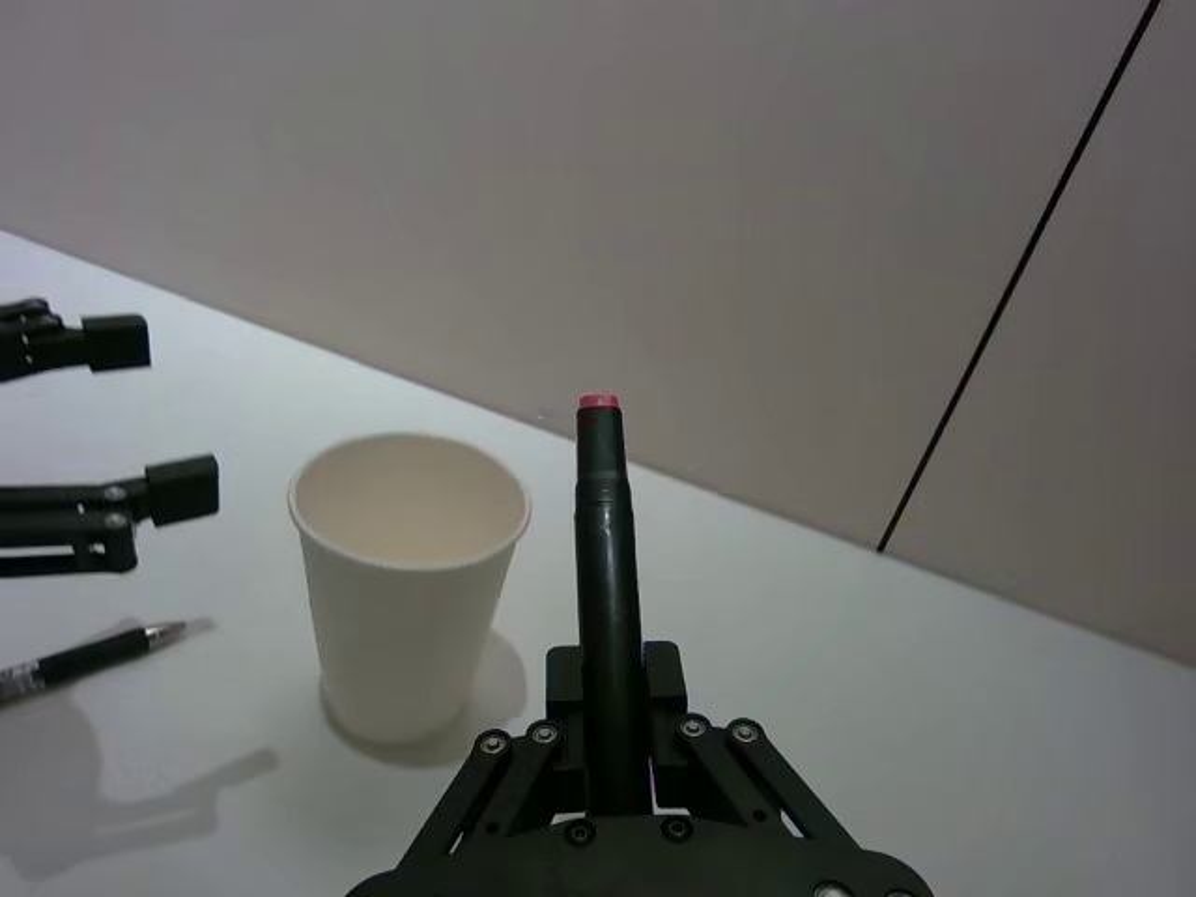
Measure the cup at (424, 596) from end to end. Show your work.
True size ~ 12.7 cm
Endpoints: (397, 435), (447, 724)
Size in the image = sqrt((447 - 397)**2 + (724 - 435)**2) = 293 px
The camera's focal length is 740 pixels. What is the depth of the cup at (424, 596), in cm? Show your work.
Distance from the camera = focal length * true size / size in the image = 740 * 12.7 / 293 = 32.1 cm
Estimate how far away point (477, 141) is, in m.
0.479
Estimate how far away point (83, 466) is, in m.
0.420
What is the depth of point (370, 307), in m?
0.566
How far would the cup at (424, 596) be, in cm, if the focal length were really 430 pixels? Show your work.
Distance from the camera = focal length * true size / size in the image = 430 * 12.7 / 293 = 18.6 cm
